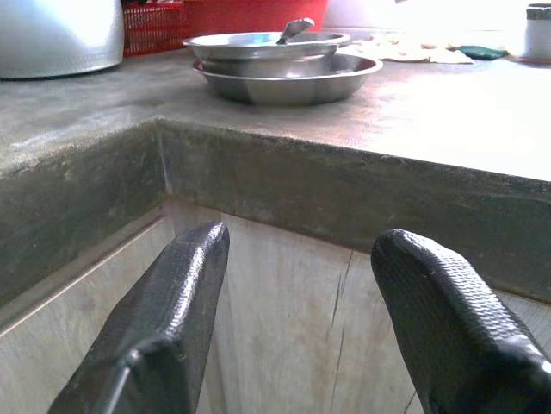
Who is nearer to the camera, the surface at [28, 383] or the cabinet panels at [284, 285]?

the surface at [28, 383]

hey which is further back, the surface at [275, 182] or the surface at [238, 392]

the surface at [238, 392]

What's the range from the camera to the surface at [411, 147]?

22.6 cm

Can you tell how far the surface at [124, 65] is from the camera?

54.8 cm

